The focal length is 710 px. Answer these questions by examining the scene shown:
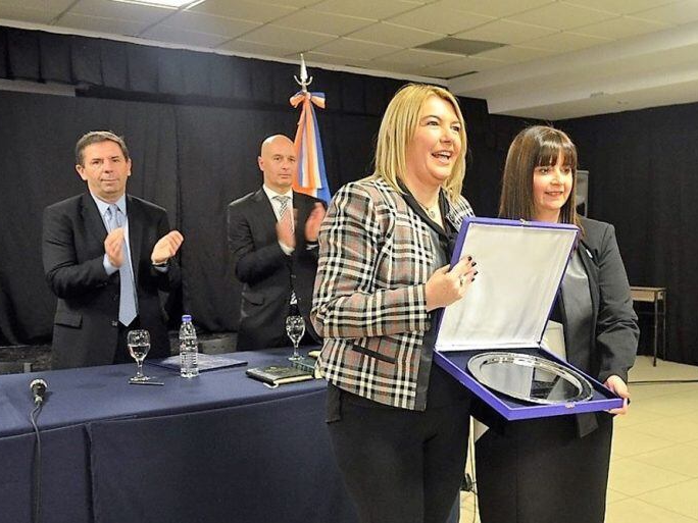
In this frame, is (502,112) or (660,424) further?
(502,112)

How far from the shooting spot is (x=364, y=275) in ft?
4.46

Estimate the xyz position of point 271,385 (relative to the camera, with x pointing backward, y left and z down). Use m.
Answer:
(-2.24, 0.24, 0.39)

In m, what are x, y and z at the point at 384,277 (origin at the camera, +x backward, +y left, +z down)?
(-1.37, -0.07, 0.03)

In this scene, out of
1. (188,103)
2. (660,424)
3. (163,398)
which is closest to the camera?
(163,398)

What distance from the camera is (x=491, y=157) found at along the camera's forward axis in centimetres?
755

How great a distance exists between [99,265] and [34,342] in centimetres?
282

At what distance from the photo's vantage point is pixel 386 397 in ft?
4.39

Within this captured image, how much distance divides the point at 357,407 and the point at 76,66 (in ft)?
14.6

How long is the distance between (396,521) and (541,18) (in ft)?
13.7

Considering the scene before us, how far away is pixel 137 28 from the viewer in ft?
16.4

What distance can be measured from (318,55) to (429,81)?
59.8 inches

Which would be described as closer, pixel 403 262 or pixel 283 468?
pixel 403 262

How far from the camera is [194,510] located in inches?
81.6

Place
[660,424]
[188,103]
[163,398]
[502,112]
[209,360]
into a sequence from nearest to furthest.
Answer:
1. [163,398]
2. [209,360]
3. [660,424]
4. [188,103]
5. [502,112]

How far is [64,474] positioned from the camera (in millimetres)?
1898

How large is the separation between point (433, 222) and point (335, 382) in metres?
0.38

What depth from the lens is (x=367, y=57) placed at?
19.6ft

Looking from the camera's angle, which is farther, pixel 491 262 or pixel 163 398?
pixel 163 398

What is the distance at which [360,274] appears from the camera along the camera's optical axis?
136cm

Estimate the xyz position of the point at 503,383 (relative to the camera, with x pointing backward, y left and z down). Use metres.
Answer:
(-1.40, -0.31, 0.24)

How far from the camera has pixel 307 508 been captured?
2.28 metres

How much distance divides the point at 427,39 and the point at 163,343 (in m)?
3.36
